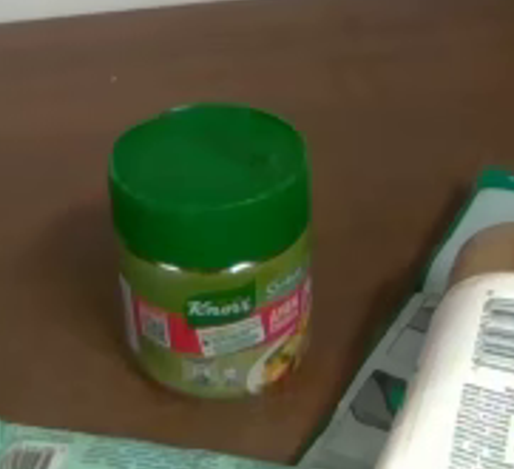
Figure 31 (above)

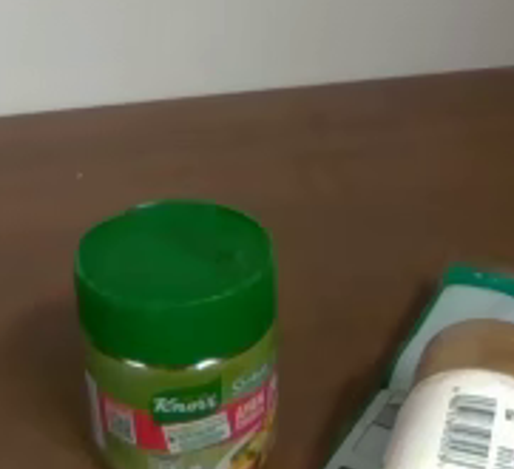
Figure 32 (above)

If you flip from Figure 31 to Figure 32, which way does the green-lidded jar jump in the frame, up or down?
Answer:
down
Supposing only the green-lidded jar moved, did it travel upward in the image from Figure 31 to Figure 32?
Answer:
no
